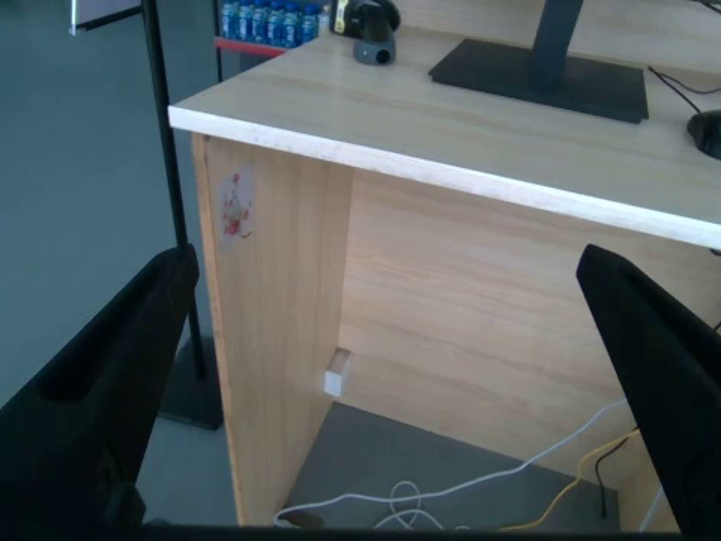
Q: What depth would a depth sensor at the camera report for pixel column 182, row 388? Reply in plain English.
A: Looking through the camera, pixel column 182, row 388 is about 116.0 cm away.
Q: I want to know how far pixel column 23, row 131 is from the camera. Reply in plain English.
A: The z-distance from the camera to pixel column 23, row 131 is 213.2 cm.
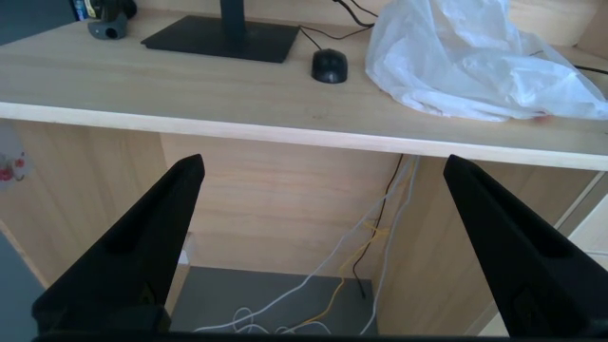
Q: What depth would a depth sensor at the camera report for pixel column 521, row 140? Reply in plain English.
A: Looking through the camera, pixel column 521, row 140 is about 31.1 cm away.
Q: I want to know how far pixel column 400, row 267 is from the camera. Reply in plain English.
A: The z-distance from the camera to pixel column 400, row 267 is 88.7 cm.
